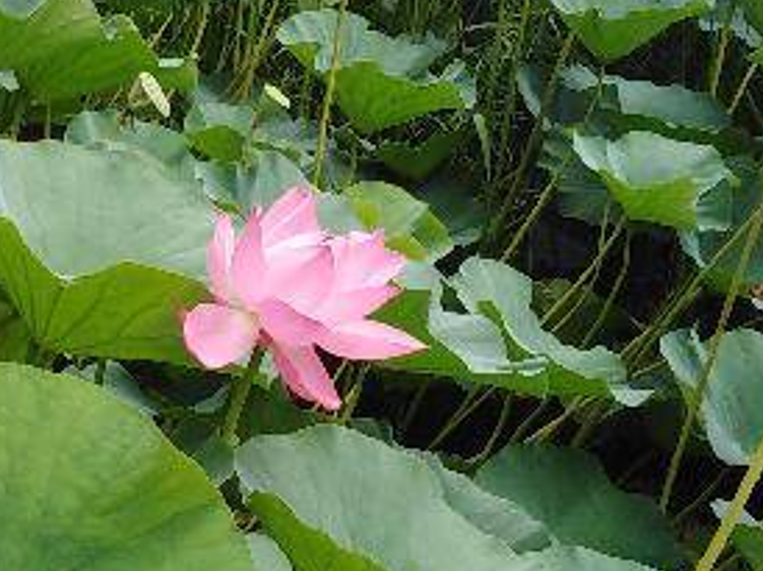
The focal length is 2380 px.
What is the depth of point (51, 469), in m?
1.72
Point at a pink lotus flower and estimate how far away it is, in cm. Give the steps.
Location: (296, 299)
Edges: (210, 288), (419, 341)
Span in pixels = √((419 - 210)² + (341 - 288)²) = 216 px
True span ≈ 15.5 cm
Distance from the camera = focal length × true span / span in pixels = 2380 × 15.5 / 216 = 170.8 cm
